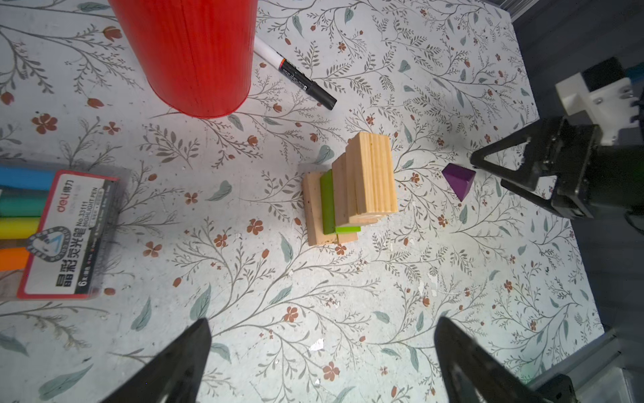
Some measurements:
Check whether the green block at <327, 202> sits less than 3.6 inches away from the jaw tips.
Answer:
nope
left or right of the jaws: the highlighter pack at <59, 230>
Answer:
Left, no doubt.
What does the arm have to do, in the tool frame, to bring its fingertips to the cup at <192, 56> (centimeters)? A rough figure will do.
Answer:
Using the gripper's own axes, the move from the fingertips to the cup at <192, 56> is 10 centimeters to the left, 10 centimeters up and 14 centimeters forward.
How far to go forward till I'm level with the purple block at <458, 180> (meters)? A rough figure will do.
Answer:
Around 0.27 meters to go.
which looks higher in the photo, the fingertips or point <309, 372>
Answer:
The fingertips are higher in the photo.
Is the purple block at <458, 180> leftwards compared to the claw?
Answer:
nope
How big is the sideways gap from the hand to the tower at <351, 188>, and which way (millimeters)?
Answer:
26 millimeters to the right, roughly.
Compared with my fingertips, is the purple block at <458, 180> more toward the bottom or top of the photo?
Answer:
The purple block at <458, 180> is nearer the top of the photo than the fingertips.
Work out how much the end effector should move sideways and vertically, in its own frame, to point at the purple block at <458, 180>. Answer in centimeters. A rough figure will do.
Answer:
It's 22 centimeters to the right and 4 centimeters down in the gripper's frame.
